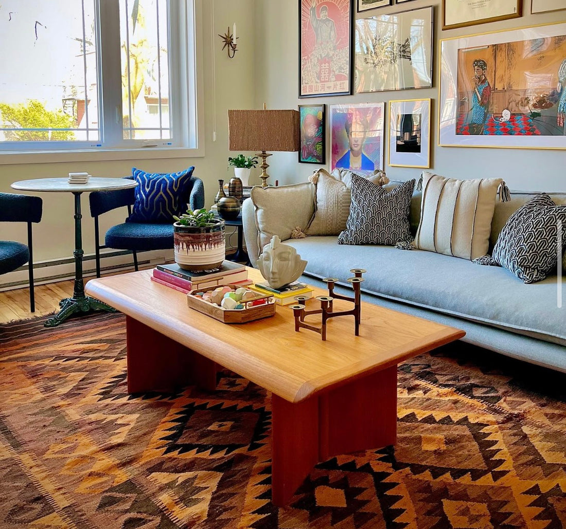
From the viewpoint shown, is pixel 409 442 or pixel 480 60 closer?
pixel 409 442

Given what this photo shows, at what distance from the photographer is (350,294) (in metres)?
3.20

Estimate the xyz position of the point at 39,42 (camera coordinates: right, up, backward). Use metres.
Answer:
(-1.68, 1.53, -4.25)

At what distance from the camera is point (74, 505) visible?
182 cm

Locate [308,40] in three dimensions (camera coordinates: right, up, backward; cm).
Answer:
(20, 170, -469)

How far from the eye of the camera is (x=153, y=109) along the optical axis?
4.88 m

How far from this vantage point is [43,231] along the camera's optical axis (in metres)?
4.32

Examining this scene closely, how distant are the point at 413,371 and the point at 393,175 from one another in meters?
1.78

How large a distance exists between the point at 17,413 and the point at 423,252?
2149 mm

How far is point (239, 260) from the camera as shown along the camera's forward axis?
181 inches

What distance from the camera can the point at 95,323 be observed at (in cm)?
352

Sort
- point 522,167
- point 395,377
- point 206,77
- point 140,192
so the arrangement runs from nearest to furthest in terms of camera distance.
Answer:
point 395,377 < point 522,167 < point 140,192 < point 206,77

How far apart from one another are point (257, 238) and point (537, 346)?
5.86ft

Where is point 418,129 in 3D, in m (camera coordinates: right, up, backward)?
(0.87, 0.86, -3.95)

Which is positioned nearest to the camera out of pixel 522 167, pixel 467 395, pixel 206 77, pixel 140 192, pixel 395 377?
pixel 395 377

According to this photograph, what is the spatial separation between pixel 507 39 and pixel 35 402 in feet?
9.86

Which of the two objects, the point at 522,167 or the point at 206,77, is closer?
the point at 522,167

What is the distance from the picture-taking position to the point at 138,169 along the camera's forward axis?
14.4 ft

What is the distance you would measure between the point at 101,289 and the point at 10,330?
1.24 meters

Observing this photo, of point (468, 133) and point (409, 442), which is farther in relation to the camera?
point (468, 133)

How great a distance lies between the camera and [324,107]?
4.61 metres

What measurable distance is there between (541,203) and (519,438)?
1.21 meters

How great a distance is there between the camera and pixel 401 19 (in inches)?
157
